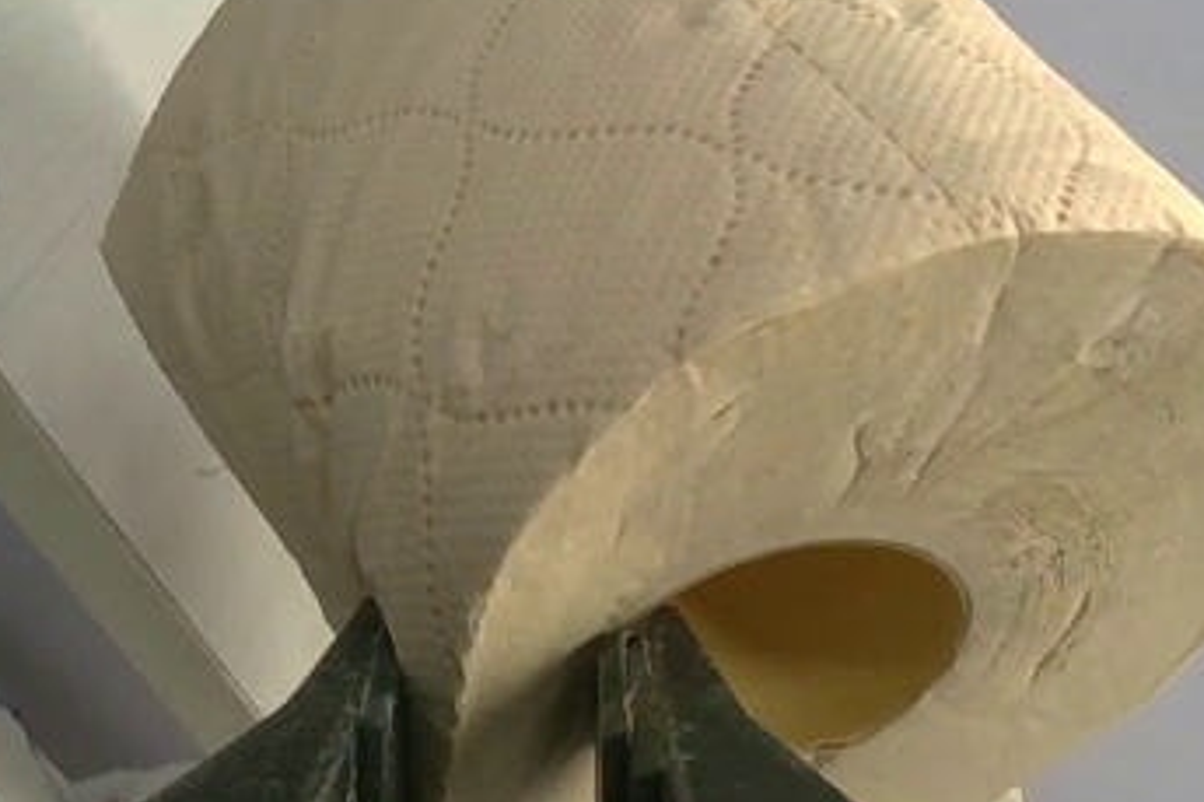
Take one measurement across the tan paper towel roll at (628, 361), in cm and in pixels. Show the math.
Actual size ≈ 8.9 cm
Endpoints: (287, 543), (1097, 112)
Apparent size = √((1097 - 287)² + (543 - 112)²) = 918 px
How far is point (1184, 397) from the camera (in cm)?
13.1
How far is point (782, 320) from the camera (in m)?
0.11
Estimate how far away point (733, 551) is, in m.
0.13
